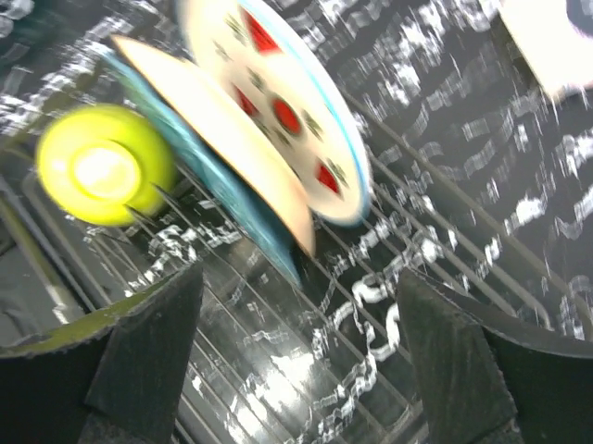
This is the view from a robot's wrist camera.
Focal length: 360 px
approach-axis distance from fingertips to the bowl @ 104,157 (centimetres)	14.2
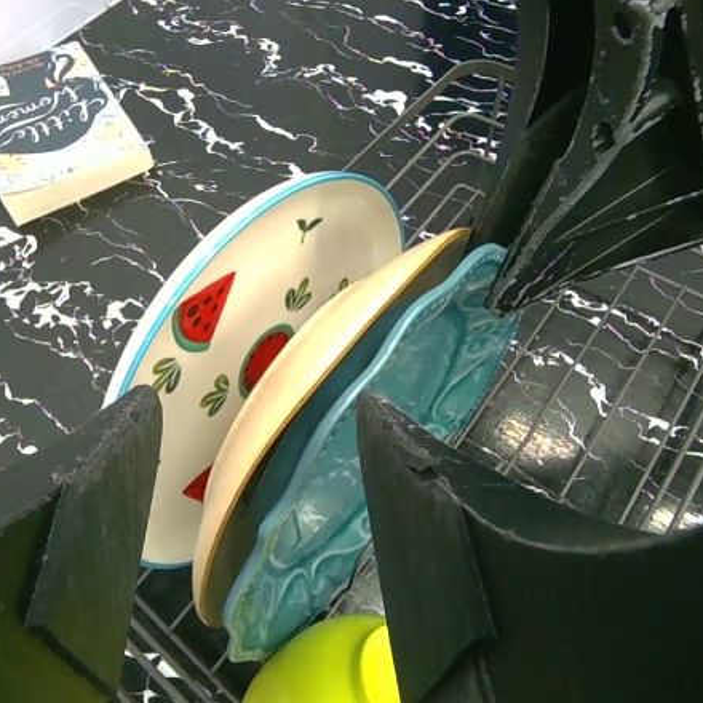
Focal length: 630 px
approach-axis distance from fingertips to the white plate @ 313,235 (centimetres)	12.5
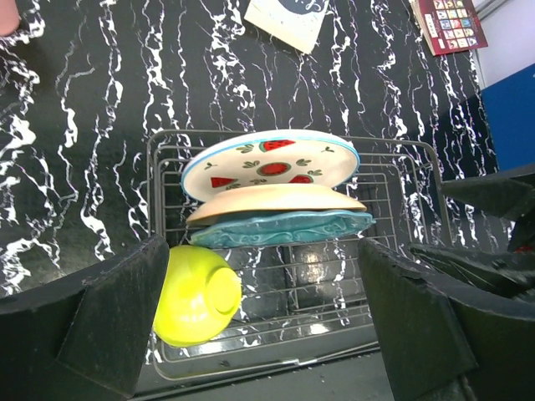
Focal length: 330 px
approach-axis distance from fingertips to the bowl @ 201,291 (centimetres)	5.9
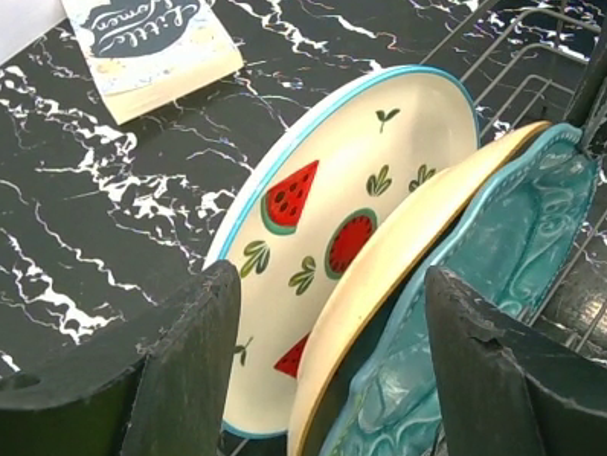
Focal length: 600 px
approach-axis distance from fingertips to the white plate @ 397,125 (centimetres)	13.1
